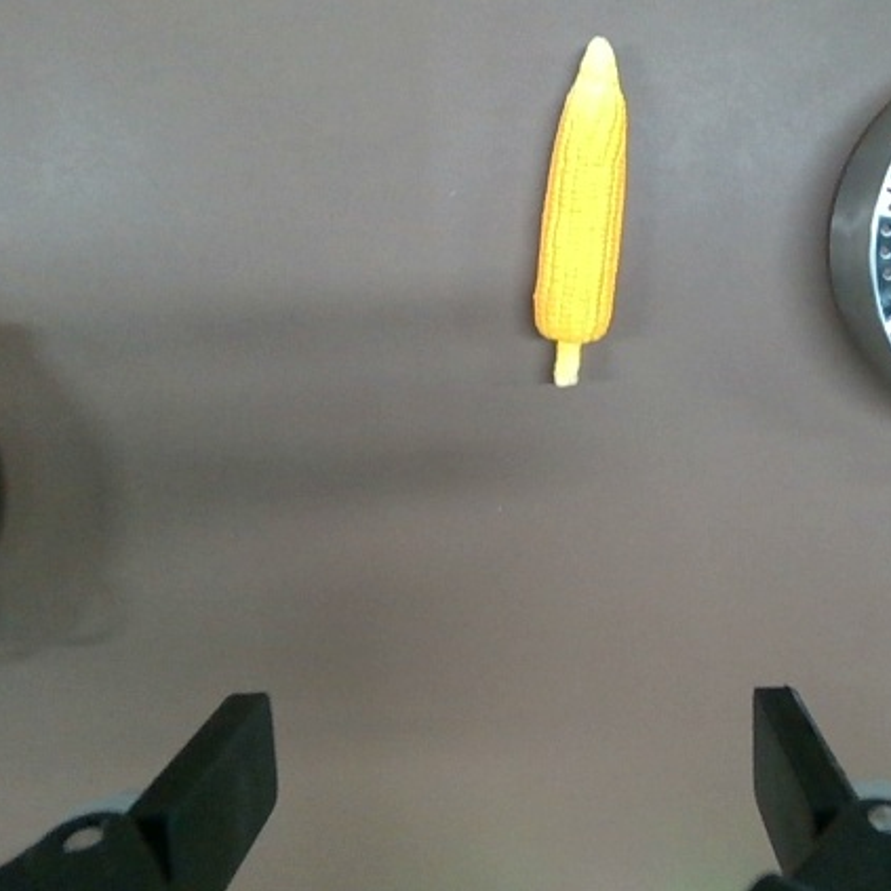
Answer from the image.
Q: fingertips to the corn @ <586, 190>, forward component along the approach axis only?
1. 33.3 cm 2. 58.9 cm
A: 1
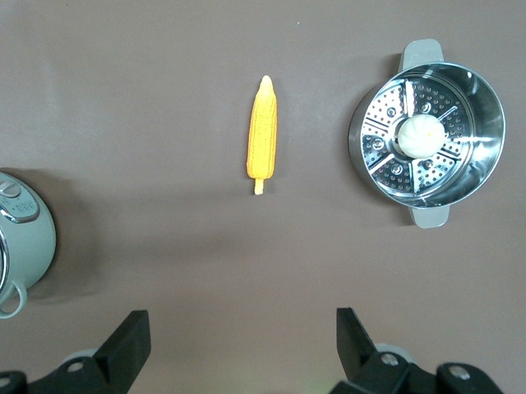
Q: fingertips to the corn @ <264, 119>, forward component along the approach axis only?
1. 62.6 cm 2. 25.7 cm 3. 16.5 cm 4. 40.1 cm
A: 4
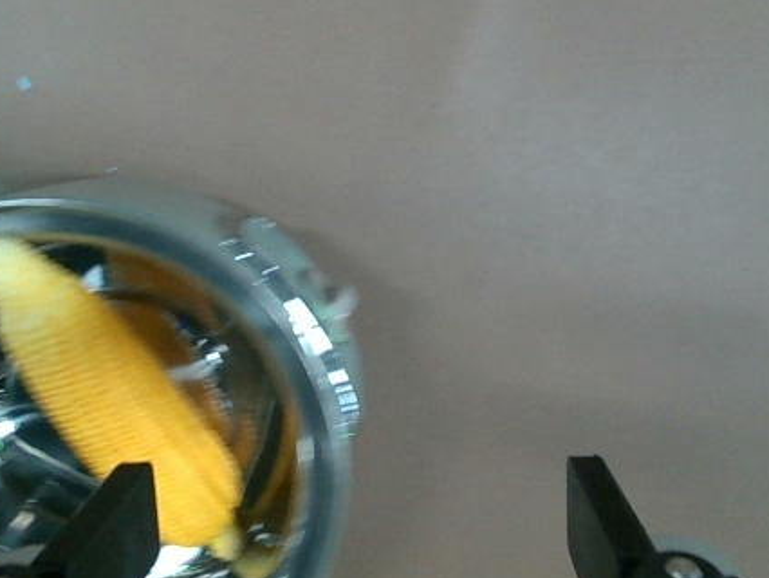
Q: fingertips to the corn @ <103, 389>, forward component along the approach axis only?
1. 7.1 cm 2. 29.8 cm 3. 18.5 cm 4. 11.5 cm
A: 4
